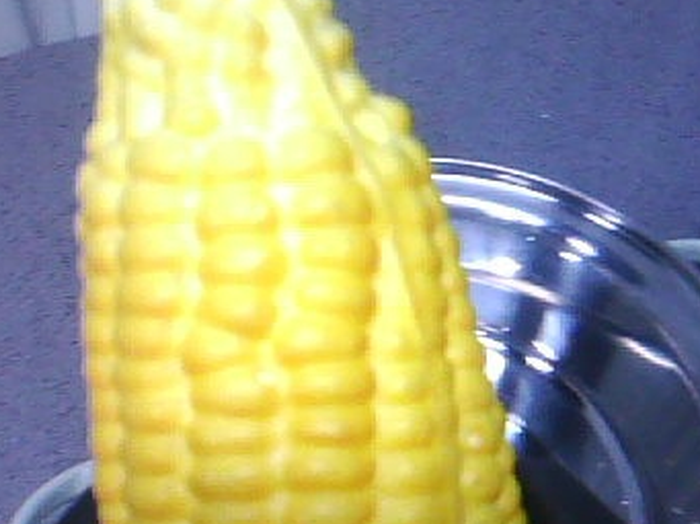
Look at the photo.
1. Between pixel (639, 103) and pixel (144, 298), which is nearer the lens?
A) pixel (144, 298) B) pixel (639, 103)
A
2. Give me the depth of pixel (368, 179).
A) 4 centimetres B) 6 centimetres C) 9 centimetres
C
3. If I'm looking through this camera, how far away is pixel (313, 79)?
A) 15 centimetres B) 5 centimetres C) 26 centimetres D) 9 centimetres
D
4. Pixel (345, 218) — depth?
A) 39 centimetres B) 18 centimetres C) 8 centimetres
C
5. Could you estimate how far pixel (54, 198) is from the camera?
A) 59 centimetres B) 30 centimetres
A
